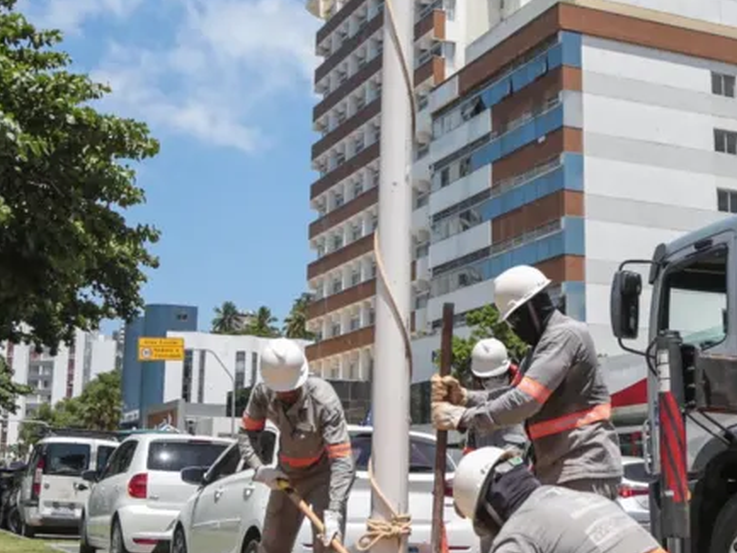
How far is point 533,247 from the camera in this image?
58.7m

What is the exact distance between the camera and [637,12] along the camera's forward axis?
5954 centimetres

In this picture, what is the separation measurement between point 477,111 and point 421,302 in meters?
11.9

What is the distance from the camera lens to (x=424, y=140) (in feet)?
240

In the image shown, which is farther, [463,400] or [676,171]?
[676,171]

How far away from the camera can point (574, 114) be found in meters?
57.4

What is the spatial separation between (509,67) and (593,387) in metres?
57.4

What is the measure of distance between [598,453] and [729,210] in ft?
185

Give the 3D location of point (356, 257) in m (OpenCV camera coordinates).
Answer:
(-0.65, -1.18, 79.07)

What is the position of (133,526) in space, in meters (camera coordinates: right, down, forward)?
(-2.65, 2.83, 15.21)

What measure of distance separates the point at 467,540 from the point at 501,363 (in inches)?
146

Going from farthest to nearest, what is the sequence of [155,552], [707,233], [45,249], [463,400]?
[45,249] → [155,552] → [707,233] → [463,400]

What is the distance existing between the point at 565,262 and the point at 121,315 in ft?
85.5

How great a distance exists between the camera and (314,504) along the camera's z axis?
7.99 m

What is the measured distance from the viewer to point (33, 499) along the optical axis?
2346 centimetres

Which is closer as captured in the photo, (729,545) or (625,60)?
(729,545)

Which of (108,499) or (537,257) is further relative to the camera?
(537,257)

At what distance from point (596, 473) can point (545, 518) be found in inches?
68.2

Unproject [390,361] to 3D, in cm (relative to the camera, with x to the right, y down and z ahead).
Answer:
(10, 36, 564)

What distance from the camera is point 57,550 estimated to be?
59.5 ft

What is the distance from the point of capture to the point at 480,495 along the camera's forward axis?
184 inches

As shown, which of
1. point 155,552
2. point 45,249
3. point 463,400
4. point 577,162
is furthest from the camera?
point 577,162

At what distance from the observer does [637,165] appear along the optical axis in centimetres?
5827
